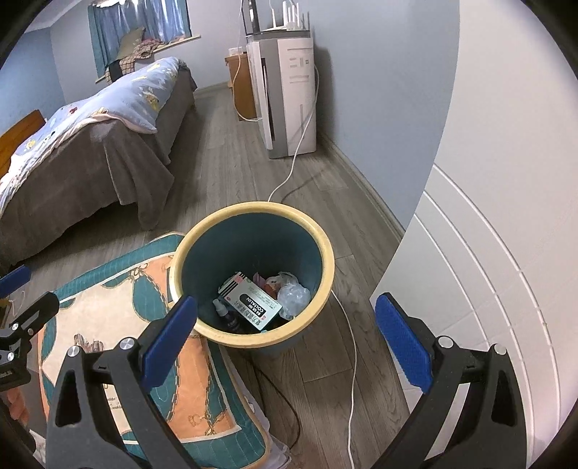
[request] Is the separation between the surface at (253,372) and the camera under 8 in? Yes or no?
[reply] No.
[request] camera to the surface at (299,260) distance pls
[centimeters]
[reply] 45.6 cm.
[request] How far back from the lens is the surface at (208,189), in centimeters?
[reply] 89.9 cm.
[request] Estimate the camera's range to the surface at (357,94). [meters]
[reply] 0.595 m.
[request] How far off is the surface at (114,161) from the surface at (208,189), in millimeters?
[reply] 430 mm.
